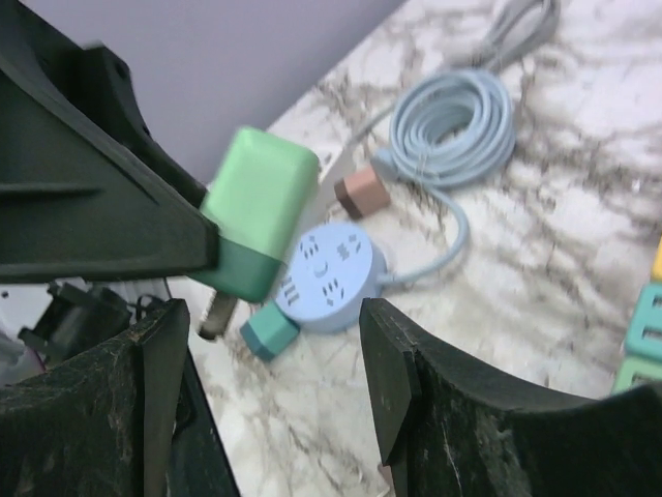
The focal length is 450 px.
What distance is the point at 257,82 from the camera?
0.68 metres

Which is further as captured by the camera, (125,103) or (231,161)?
(125,103)

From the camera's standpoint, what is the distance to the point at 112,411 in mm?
80

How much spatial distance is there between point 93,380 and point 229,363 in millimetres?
398

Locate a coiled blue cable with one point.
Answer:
[454, 128]

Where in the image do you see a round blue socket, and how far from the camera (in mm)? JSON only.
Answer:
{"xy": [331, 273], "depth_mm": 417}

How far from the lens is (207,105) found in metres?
0.67

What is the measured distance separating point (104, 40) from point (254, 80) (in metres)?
0.21

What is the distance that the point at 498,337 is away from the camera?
34.1cm

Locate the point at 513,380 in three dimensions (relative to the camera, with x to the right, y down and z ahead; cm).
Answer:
(3.3, 2.4, 8.3)

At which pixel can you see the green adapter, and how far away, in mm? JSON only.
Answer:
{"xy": [258, 212], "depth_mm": 120}

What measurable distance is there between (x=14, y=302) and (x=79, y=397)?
40.4 cm

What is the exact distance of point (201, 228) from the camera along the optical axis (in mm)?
114

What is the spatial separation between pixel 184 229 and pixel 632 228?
339mm

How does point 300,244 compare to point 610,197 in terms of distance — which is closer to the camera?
point 610,197

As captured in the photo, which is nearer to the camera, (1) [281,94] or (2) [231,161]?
(2) [231,161]

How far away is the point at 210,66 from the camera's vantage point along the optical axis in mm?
640

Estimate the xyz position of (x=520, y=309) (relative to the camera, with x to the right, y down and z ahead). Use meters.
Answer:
(0.140, 0.045, 0.344)

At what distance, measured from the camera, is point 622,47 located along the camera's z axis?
0.43m

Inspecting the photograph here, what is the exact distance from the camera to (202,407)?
444 millimetres
